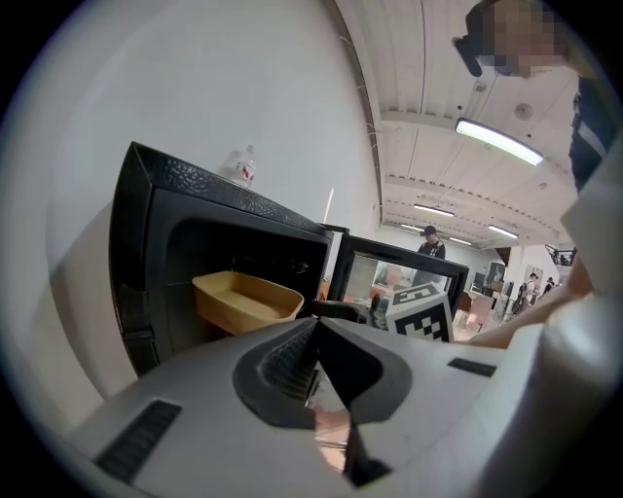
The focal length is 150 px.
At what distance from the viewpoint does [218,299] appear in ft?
0.540

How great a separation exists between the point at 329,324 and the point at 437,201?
4.660 meters

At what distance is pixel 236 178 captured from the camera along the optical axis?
399 millimetres

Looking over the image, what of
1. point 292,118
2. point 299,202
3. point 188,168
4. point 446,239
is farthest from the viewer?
point 446,239

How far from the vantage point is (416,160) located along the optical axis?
2178 mm

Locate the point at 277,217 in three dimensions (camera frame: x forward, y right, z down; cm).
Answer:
(16.7, -4.2, -3.5)

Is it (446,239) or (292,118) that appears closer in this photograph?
(292,118)

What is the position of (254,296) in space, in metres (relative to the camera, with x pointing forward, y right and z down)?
(0.269, -0.117, 0.096)

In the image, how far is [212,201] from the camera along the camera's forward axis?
0.303 ft

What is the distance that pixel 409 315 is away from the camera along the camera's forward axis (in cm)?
11.5

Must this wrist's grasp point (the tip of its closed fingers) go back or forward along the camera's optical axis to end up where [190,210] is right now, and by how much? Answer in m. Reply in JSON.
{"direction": "back", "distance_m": 0.031}

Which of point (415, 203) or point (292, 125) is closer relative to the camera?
point (292, 125)

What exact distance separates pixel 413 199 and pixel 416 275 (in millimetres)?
4506

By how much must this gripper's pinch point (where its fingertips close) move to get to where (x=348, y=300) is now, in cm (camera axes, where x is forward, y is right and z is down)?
(26.7, 8.6, 8.9)

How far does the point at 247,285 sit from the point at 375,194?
3.861 metres

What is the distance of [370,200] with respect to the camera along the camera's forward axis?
3.032 meters

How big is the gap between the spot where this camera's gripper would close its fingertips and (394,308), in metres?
0.076

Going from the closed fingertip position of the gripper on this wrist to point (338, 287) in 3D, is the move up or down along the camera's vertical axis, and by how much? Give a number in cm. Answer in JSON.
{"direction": "down", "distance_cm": 4.4}

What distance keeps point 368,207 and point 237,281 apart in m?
3.092

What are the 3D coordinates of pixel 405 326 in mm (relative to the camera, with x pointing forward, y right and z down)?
(115, 85, 74)

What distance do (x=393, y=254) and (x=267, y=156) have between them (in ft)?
1.877

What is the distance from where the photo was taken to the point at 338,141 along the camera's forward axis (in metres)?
1.016

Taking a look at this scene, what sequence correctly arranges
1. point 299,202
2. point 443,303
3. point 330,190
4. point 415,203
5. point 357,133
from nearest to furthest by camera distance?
1. point 443,303
2. point 299,202
3. point 330,190
4. point 357,133
5. point 415,203

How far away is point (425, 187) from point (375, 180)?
1.228 metres

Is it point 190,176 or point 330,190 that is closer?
point 190,176

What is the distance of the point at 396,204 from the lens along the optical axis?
13.855 feet

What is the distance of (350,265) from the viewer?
360 millimetres
